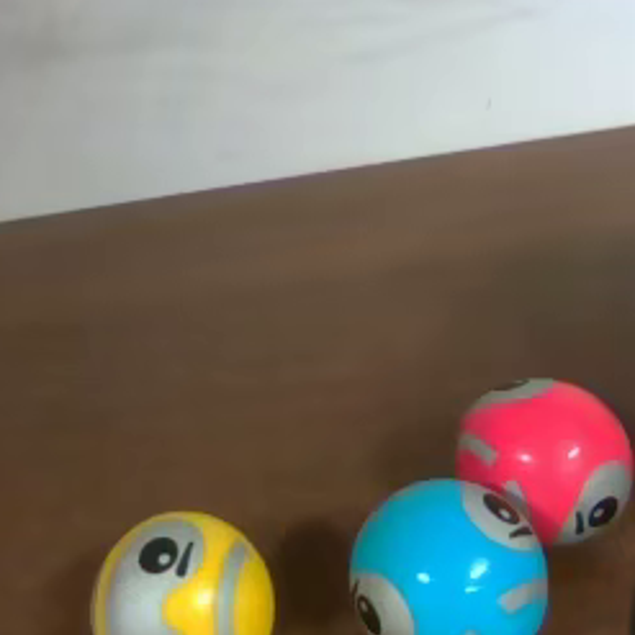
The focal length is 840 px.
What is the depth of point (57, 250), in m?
0.588
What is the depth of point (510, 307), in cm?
43.2
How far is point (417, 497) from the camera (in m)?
0.254
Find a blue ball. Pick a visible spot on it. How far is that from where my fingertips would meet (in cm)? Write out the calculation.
Where the fingertips would meet: at (238, 583), depth ≈ 9.5 cm
Blue ball: at (446, 572), depth ≈ 23.3 cm
Ahead = object depth - fingertip depth = 23.3 - 9.5 = 13.8 cm
Right of the fingertips ≈ 5.7 cm
Down from the fingertips ≈ 4.6 cm
Distance = sqrt(ahead^2 + right^2 + down^2) = sqrt(13.8^2 + 5.7^2 + 4.6^2) = 15.6 cm
